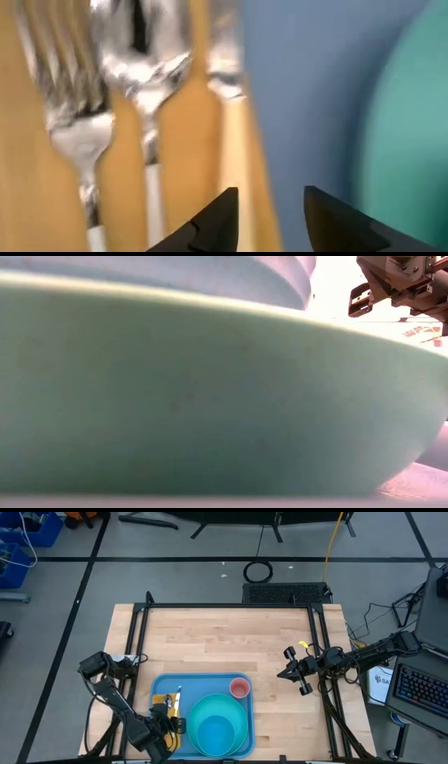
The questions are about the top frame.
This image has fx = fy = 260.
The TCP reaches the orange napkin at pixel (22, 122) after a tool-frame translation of 11.7 cm left, 2.4 cm up and 2.6 cm forward.
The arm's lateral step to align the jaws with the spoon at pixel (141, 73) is 6.3 cm left.
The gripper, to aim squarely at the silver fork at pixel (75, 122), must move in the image up.
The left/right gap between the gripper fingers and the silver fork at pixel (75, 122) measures 9.5 cm left.
